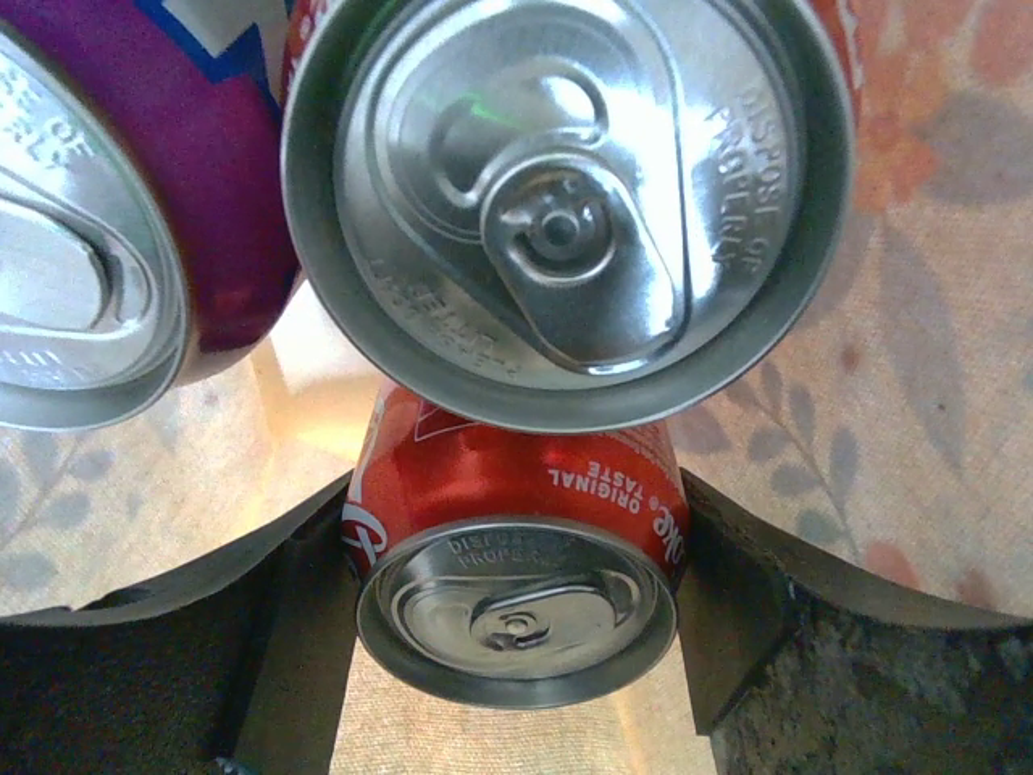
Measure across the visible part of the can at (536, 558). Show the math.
Actual size: about 5.6 cm
Opposite edges: (345, 532), (679, 579)
Apparent size = sqrt((679 - 345)^2 + (579 - 532)^2) = 337 px
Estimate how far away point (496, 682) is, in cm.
11.4
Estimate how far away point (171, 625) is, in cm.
6.2
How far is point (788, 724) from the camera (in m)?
0.07
